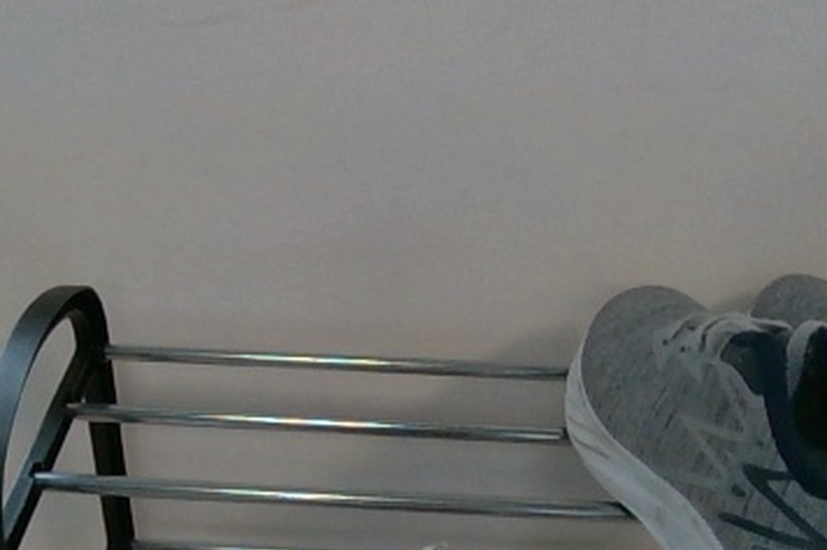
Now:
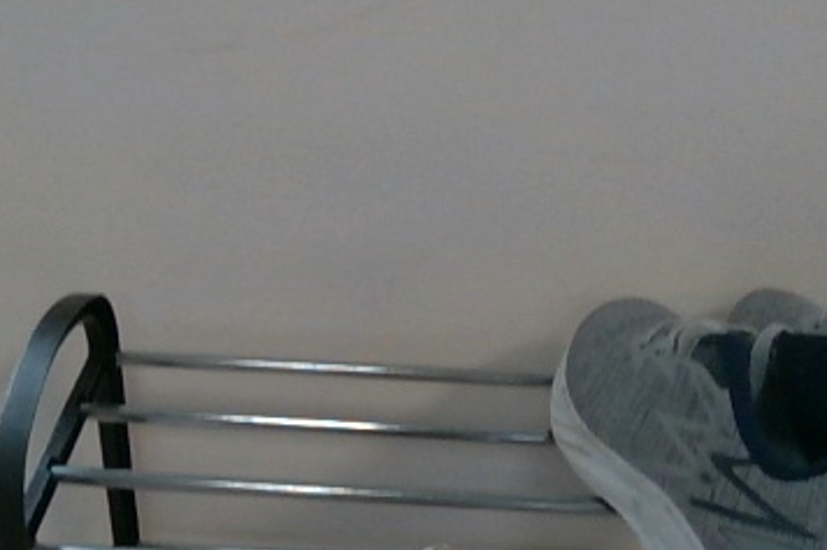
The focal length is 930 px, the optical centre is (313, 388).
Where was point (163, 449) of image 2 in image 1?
[158, 450]
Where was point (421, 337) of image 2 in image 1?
[428, 328]
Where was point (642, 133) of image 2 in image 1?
[664, 110]
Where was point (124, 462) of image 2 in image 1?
[116, 466]
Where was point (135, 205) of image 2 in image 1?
[124, 190]
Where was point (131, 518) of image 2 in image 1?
[125, 516]
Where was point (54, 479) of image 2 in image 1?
[38, 486]
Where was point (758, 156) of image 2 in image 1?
[789, 134]
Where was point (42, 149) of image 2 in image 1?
[24, 131]
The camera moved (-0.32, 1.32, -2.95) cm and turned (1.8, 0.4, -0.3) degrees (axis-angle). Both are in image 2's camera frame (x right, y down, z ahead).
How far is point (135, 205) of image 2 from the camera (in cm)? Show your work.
Same point in image 1: (124, 190)
Lens distortion: small
With the camera's turn undone = (124, 190) rotated by (-1.8, -0.4, 0.3) degrees = (119, 219)
Parallax in x = 119 - 135 = -16 px
Pixels from centre = 119 - 313 = -194 px
Depth = (focal length * move right - pixels from centre * move ahead) / parallax = (930 * (-0.32) - (-194) * (-2.95)) / (-16) = (-297.6 - 572.3) / (-16) = -869.9 / (-16) = 54.4 cm
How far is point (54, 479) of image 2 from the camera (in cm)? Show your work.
Same point in image 1: (38, 486)
Lens distortion: small
With the camera's turn undone = (38, 486) rotated by (-1.8, -0.4, 0.3) degrees = (29, 514)
Parallax in y = 514 - 479 = 35 px
Pixels from centre = 514 - 388 = 126 px
Depth = (focal length * move down - pixels from centre * move ahead) / parallax = (930 * 1.32 - 126 * (-2.95)) / 35 = (1227.6 - (-371.7)) / 35 = 1599.3 / 35 = 45.7 cm
